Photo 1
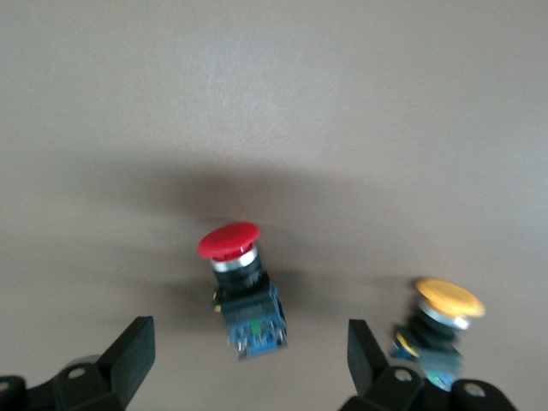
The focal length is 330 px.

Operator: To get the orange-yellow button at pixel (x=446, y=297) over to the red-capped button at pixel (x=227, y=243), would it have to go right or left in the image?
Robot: left
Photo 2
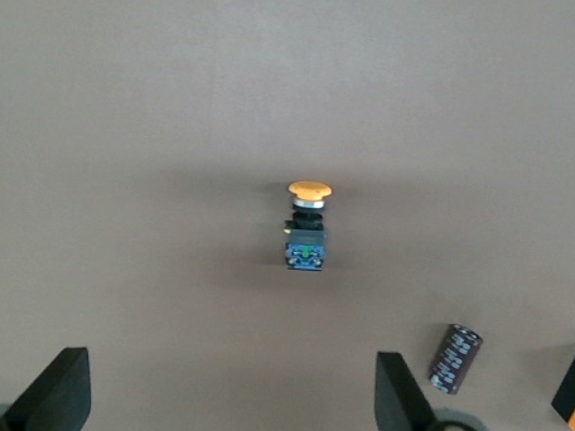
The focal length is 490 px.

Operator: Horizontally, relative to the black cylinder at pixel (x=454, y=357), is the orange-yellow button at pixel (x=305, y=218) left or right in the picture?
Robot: left
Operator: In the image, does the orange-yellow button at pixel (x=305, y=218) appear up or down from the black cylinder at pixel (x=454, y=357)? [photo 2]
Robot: up
